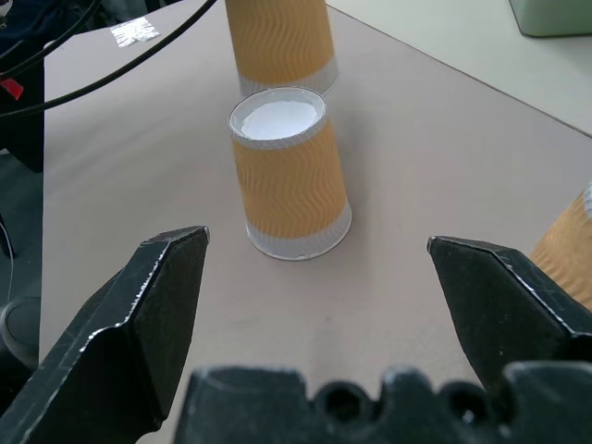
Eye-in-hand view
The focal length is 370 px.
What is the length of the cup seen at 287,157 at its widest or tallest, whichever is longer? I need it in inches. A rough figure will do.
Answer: 4 in
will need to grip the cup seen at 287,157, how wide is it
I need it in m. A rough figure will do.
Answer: 0.06 m
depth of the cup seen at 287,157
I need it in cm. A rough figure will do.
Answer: 18 cm
